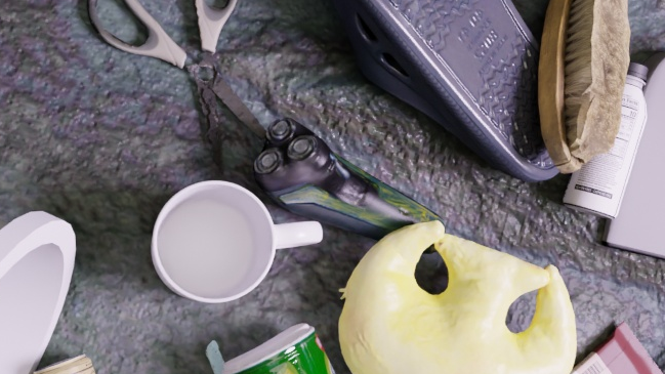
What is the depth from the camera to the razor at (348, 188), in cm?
64.7
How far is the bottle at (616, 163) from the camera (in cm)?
69.7
